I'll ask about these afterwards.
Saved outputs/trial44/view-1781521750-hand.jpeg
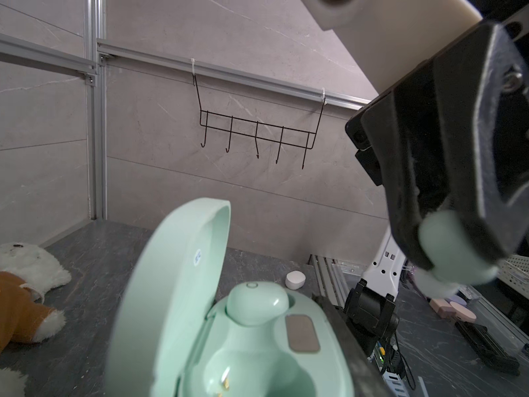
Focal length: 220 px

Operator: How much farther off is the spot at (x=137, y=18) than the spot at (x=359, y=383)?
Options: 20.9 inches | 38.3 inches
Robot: 20.9 inches
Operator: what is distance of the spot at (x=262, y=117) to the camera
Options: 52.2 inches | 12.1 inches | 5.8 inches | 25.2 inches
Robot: 25.2 inches
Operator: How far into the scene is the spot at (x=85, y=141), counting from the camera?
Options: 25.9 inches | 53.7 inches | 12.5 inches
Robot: 25.9 inches
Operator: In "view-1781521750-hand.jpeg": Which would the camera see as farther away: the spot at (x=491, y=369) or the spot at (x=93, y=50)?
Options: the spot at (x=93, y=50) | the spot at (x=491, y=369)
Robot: the spot at (x=93, y=50)
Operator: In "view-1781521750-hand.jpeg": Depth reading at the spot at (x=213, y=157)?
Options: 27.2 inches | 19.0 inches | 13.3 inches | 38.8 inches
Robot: 27.2 inches
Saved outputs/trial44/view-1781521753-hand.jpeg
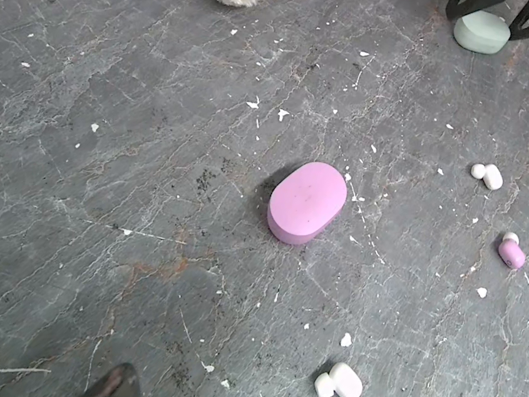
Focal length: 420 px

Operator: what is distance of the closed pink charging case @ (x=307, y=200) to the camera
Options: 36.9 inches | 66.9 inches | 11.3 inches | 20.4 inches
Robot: 11.3 inches
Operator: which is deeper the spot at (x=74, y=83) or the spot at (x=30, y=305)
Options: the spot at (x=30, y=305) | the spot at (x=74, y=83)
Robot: the spot at (x=74, y=83)
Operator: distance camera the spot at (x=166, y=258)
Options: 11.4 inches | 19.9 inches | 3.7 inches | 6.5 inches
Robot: 11.4 inches
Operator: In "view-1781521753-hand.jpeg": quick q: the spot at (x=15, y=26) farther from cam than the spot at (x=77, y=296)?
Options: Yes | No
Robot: Yes
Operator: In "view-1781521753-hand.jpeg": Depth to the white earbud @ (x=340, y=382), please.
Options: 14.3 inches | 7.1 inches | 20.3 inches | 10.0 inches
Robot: 10.0 inches
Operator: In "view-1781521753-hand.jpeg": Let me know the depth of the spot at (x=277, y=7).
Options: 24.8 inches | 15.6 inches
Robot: 15.6 inches
